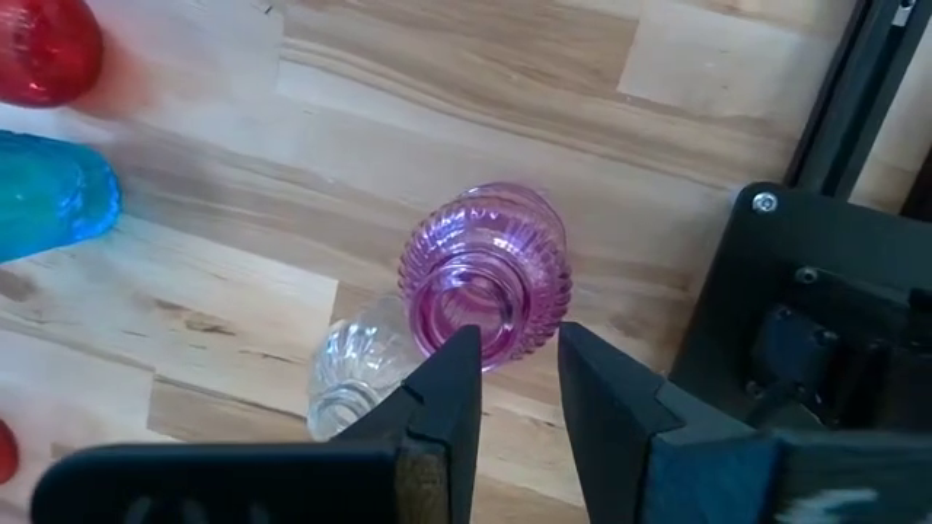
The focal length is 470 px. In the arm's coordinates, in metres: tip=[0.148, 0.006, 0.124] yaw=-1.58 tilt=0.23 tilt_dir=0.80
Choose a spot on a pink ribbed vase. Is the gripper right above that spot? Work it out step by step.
Pink ribbed vase: pixel (484, 272)
Spot straight below the gripper: (528, 318)
Error right in the image ≈ -0.013 m
Error up in the image ≈ 0.011 m
Image right, in the arm's axes = (cos(yaw), sin(yaw)) = (cos(-1.58), sin(-1.58)) = (-0.009, -1.000)
Image up, in the arm's axes = (-sin(yaw), cos(yaw)) = (1.000, -0.009)
Move = error right * image right + error up * image up = -0.013 * (-0.009, -1.000) + 0.011 * (1.000, -0.009) = (0.011, 0.013) m
Target = tip + move = (0.148, 0.006) + (0.011, 0.013) = (0.159, 0.019) m
Distance to move = sqrt(0.011^2 + 0.013^2) = 0.017 m
Lined up (within 0.02 m)? 0.017 < 0.02, so yes
